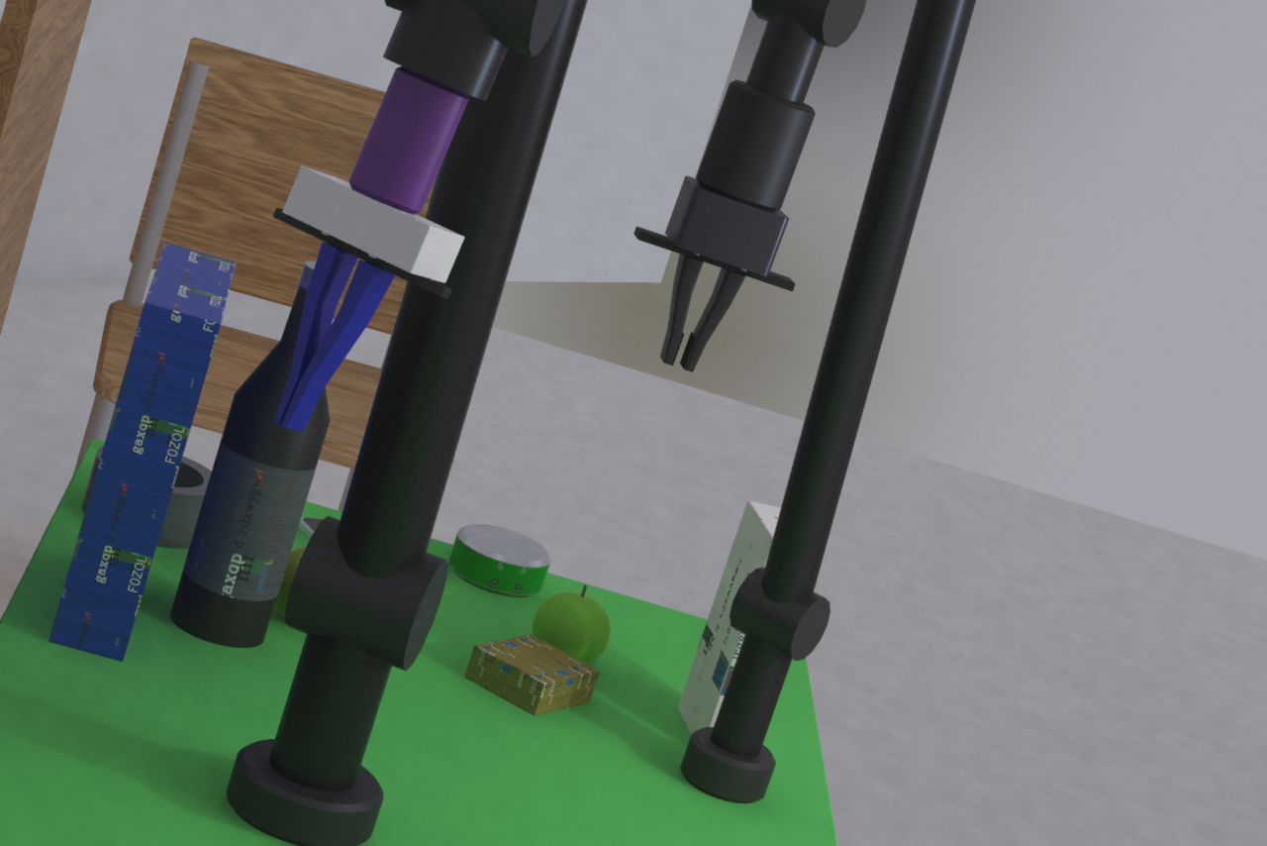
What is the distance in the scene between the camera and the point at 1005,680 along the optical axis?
604.4 cm

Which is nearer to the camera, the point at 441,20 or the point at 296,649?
the point at 441,20

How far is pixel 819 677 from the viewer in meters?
5.746

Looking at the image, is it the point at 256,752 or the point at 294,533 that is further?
the point at 294,533

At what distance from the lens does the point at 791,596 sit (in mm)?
2641

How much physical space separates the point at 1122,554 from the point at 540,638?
4.392 meters

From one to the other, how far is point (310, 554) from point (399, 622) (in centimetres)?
7.7

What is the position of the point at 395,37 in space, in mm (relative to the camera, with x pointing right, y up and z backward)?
(-132, 213, -1907)

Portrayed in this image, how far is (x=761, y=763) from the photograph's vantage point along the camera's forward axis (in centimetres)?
267.9

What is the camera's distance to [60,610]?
2551 mm

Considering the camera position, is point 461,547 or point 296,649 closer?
point 296,649

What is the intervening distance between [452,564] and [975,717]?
2.927 meters

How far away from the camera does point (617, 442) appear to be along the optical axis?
6.712m

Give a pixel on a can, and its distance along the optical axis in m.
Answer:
[499, 561], 2.961 m

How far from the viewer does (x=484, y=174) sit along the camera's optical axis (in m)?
2.212

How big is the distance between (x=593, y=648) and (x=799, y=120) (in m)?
0.666

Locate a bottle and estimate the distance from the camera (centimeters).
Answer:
[251, 504], 262.7 centimeters

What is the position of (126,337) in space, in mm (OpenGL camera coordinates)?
(-695, 117, -4726)

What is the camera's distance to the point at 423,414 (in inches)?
89.47
